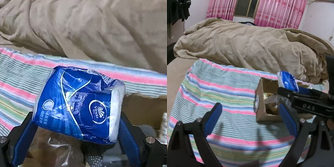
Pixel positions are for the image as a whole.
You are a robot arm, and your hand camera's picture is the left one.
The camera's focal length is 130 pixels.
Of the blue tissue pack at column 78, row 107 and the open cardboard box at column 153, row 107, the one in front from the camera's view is the blue tissue pack.
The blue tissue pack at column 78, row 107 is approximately seventy millimetres in width.
